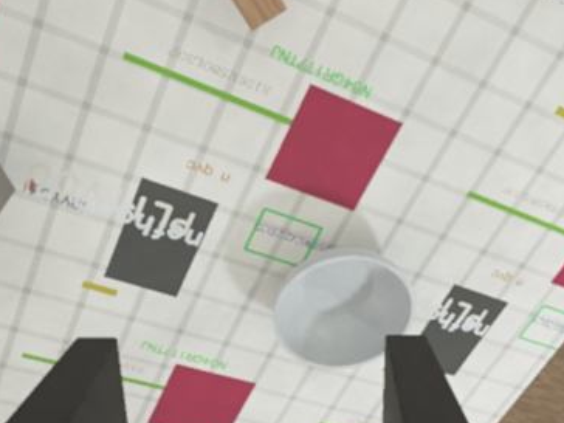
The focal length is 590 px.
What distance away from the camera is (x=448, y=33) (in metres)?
0.326

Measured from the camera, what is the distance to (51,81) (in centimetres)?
32.7

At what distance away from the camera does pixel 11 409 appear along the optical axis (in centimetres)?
44.5

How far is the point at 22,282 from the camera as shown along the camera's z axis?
0.391 meters

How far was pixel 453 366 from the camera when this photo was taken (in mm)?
459

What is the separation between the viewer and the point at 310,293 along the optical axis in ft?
1.336

